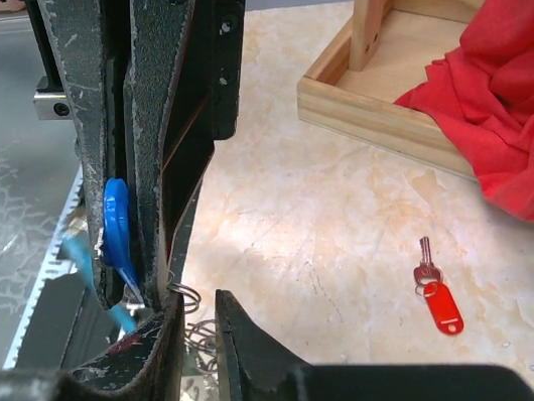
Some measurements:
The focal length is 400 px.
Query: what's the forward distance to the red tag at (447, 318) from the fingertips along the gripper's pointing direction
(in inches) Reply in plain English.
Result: The approach depth from the fingertips to the red tag at (447, 318) is about 3.4 in.
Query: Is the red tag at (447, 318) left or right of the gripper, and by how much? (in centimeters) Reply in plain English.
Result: To line the gripper up with the red tag at (447, 318), it needs to move 20.9 cm to the right.
